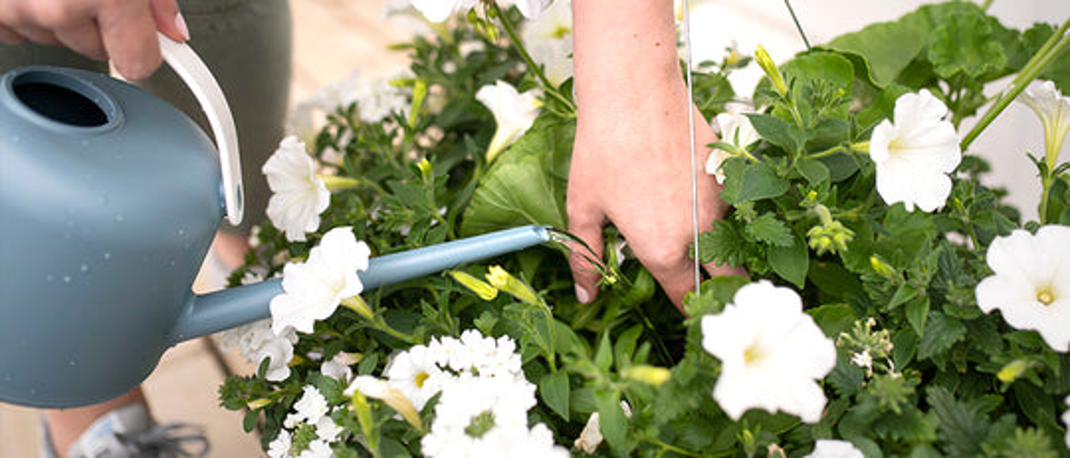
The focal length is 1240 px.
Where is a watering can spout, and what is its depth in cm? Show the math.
Pixel: (371, 278)
Opposite edges: (177, 326), (545, 230)
Size in the image = √((545 - 177)² + (326 - 230)²) = 380 px
Real size ≈ 23.7 cm
Depth = focal length · real size / size in the image = 1240 · 23.7 / 380 = 77.3 cm
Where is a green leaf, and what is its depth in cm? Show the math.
Pixel: (524, 183)
Opposite edges: (472, 234), (573, 127)
Size in the image = √((573 - 472)² + (234 - 127)²) = 147 px
Real size ≈ 10.2 cm
Depth = focal length · real size / size in the image = 1240 · 10.2 / 147 = 86.0 cm
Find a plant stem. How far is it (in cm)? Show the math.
Pixel: (532, 62)
Opposite edges: (494, 6), (571, 112)
Size in the image = √((571 - 494)² + (112 - 6)²) = 131 px
Real size ≈ 9.1 cm
Depth = focal length · real size / size in the image = 1240 · 9.1 / 131 = 86.1 cm
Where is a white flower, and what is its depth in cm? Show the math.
Pixel: (767, 353)
Opposite edges: (736, 294), (809, 421)
Size in the image = √((809 - 736)² + (421 - 294)²) = 146 px
Real size ≈ 7.5 cm
Depth = focal length · real size / size in the image = 1240 · 7.5 / 146 = 63.7 cm
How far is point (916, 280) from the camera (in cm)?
71.3
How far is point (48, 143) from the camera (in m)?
0.690
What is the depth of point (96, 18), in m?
0.734
